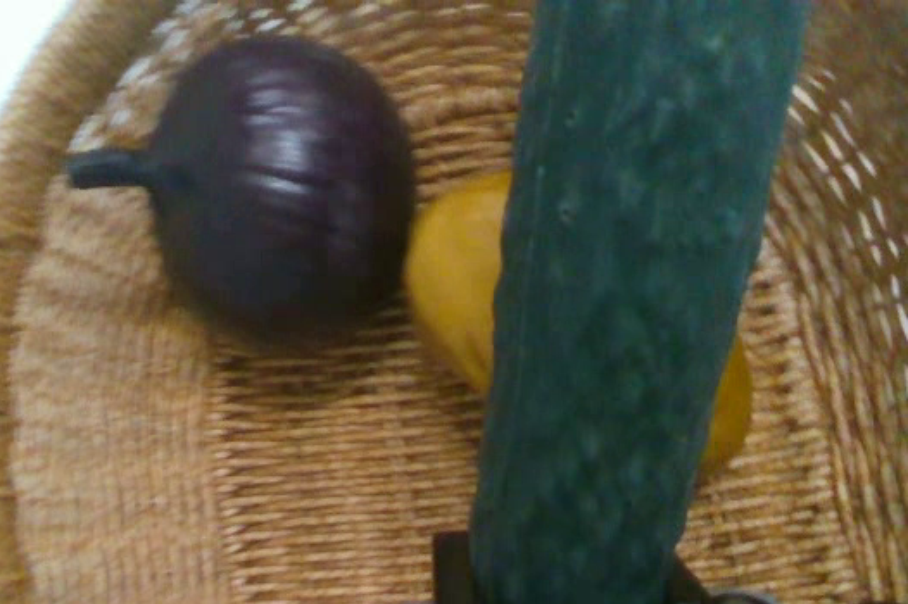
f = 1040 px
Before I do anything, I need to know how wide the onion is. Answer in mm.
71mm

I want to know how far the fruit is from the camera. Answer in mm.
242mm

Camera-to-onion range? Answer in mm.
249mm

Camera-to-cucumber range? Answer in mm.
128mm

